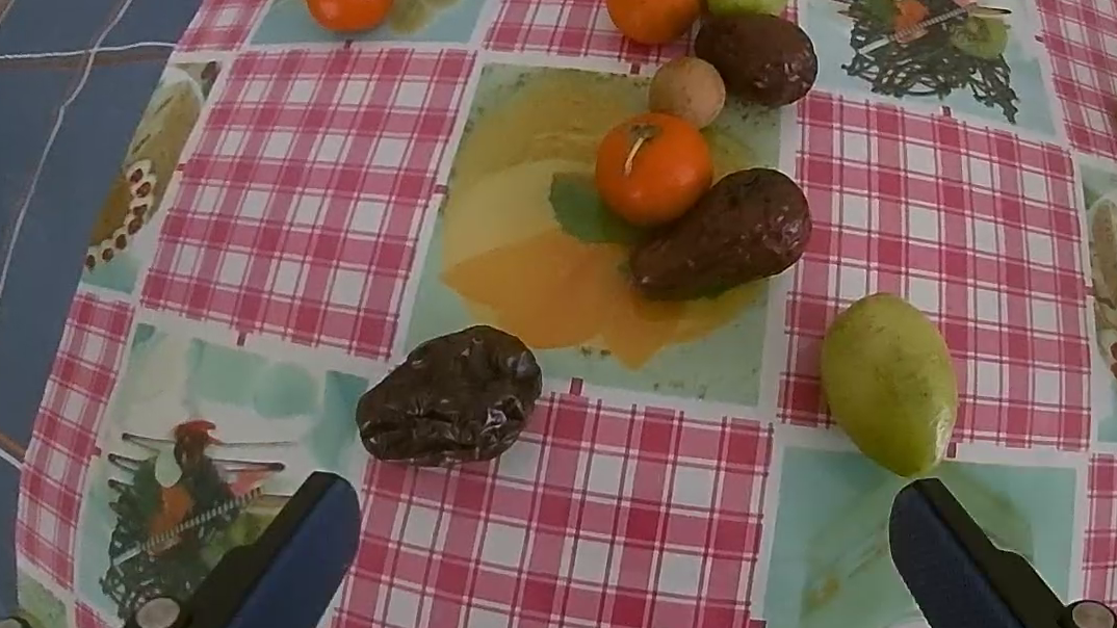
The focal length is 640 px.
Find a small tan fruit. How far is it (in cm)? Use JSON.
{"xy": [686, 86], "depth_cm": 19.9}
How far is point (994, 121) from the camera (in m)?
0.22
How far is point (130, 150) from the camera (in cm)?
22.7
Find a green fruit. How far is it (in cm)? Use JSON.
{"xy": [888, 373], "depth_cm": 15.9}
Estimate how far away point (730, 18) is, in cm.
20.4
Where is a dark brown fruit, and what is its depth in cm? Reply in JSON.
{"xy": [761, 54], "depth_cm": 19.7}
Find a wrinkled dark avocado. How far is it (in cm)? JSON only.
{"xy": [461, 396], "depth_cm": 16.3}
